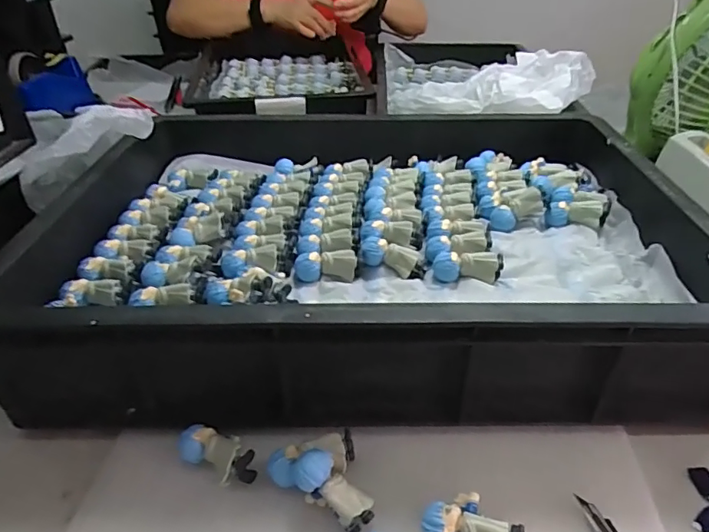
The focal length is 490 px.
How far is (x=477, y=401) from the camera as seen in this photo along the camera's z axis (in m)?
0.375

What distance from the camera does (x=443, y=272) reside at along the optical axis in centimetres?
45.3

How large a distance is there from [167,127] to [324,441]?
1.570 ft

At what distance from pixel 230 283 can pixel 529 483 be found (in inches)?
11.15

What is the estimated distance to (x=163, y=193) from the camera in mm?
573

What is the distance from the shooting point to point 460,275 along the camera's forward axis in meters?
0.455

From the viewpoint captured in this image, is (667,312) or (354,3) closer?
(667,312)

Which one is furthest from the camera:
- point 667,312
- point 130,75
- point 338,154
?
point 130,75

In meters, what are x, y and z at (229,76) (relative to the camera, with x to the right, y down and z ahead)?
(-0.256, -0.390, 1.036)

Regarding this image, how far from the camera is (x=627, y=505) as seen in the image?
33.5cm

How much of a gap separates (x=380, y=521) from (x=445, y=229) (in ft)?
0.897

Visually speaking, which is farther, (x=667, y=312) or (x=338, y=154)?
(x=338, y=154)

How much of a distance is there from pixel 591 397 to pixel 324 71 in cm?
89.0

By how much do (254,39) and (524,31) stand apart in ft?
1.995

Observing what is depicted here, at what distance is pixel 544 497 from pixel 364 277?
0.243 m

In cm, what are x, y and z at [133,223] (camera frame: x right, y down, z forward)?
(-23.0, -4.4, 52.3)

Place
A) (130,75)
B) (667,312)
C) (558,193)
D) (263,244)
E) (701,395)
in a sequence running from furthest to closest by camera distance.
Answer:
(130,75), (558,193), (263,244), (701,395), (667,312)

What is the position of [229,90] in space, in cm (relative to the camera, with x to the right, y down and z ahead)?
(-23.7, -33.1, 95.4)

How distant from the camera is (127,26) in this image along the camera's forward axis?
1.567m

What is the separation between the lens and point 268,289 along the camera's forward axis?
1.359ft

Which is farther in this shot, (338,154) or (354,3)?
(354,3)

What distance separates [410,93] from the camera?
2.354 feet

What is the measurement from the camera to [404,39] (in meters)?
1.157
